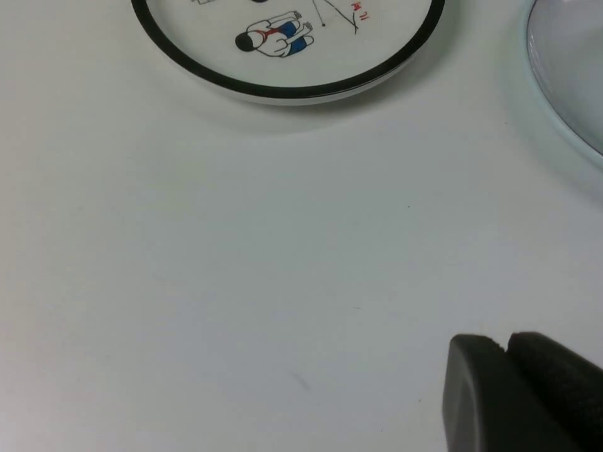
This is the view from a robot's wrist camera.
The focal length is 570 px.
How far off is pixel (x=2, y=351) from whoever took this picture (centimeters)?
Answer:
26.1 cm from the camera.
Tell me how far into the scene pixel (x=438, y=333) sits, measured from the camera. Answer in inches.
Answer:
Maybe 10.9 in.
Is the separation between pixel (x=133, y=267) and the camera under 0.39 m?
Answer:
yes
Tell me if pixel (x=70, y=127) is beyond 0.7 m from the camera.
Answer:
no
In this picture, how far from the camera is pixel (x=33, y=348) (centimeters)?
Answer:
About 26.2 cm.
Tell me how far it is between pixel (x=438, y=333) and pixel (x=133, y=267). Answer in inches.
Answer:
About 6.0 in.
